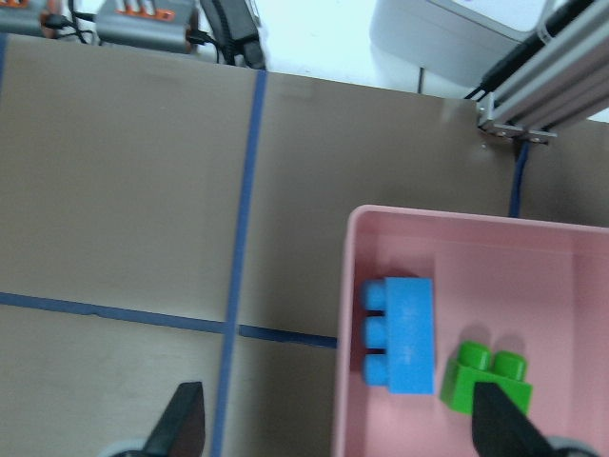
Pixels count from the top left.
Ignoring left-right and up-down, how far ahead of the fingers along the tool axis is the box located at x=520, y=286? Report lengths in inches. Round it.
10 in.
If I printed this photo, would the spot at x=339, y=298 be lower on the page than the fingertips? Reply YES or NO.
NO.
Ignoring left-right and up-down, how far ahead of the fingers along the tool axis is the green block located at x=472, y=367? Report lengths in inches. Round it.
8 in.
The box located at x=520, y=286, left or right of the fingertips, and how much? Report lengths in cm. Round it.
Right 18 cm.
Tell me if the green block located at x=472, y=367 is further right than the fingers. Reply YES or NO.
YES.
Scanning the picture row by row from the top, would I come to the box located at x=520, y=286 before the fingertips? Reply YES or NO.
YES.
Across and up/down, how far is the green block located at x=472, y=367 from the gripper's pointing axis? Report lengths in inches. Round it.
Right 5 in / down 3 in.
